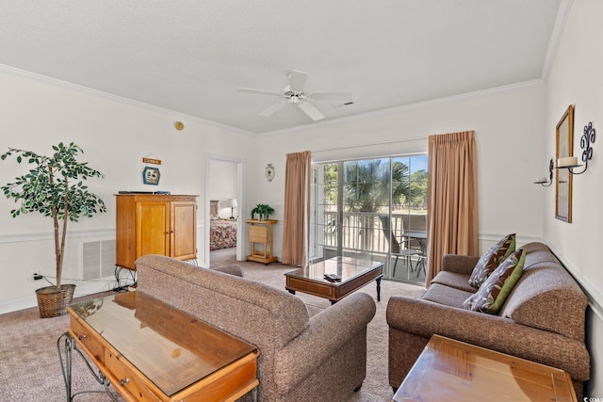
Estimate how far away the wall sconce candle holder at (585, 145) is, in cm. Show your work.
Endpoints: (593, 123), (555, 168)
Real size ≈ 34.9 cm
Size in pixels = sqrt((593 - 555)^2 + (168 - 123)^2) = 59 px
Focal length ≈ 290 px
Distance = focal length * real size / size in pixels = 290 * 34.9 / 59 = 171.5 cm
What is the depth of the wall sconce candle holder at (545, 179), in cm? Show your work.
Endpoints: (552, 158), (534, 184)
Real size ≈ 32.0 cm
Size in pixels = sqrt((552 - 534)^2 + (184 - 158)^2) = 32 px
Distance = focal length * real size / size in pixels = 290 * 32.0 / 32 = 290.0 cm
